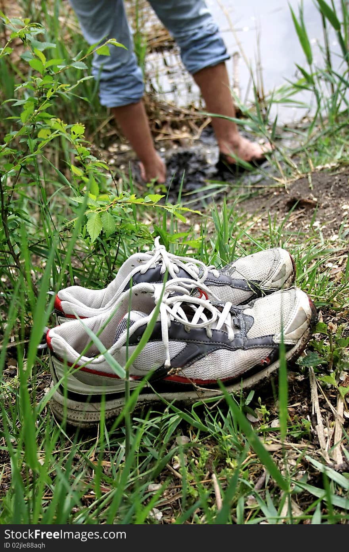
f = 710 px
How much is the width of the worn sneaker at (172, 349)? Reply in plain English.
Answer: About 123 mm.
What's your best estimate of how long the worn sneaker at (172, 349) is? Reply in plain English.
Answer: I make the worn sneaker at (172, 349) about 281 mm.
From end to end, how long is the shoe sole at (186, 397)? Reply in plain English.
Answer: Best guess, 279 mm.
